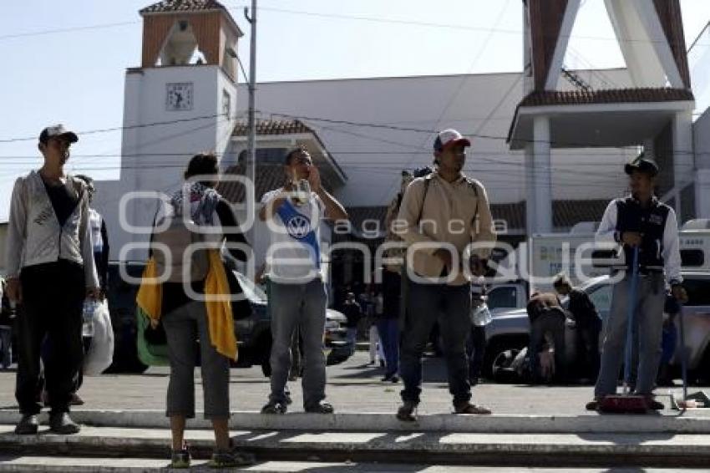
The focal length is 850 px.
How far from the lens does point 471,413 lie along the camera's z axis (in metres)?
5.62

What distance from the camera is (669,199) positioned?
2938 centimetres

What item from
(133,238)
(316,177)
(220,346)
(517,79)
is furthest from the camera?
(517,79)

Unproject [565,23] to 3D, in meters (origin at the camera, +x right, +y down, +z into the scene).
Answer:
(7.06, -7.11, 28.31)

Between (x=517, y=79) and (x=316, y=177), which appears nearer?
(x=316, y=177)

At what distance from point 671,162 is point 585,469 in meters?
26.2

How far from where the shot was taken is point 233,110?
35719 mm

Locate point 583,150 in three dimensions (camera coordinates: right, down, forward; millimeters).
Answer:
(10462, -3921, 38750)

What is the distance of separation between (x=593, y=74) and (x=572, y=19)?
51.4ft

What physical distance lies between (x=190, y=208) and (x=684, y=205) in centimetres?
2580

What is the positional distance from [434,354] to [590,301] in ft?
21.9

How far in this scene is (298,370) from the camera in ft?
31.6

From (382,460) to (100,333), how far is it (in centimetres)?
250

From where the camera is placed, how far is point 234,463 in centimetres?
473

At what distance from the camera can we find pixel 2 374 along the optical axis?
12.7 meters

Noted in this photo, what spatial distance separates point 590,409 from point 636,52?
2762cm

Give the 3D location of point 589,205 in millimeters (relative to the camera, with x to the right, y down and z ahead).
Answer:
(10150, -1357, 36656)

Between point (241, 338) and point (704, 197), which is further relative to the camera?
point (704, 197)

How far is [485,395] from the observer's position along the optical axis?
845cm

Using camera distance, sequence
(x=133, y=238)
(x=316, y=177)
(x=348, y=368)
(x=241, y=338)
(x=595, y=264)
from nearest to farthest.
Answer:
(x=316, y=177) → (x=595, y=264) → (x=241, y=338) → (x=348, y=368) → (x=133, y=238)

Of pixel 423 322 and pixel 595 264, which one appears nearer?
pixel 423 322

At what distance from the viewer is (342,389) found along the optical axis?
31.9 ft

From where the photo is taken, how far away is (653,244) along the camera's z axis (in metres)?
6.14
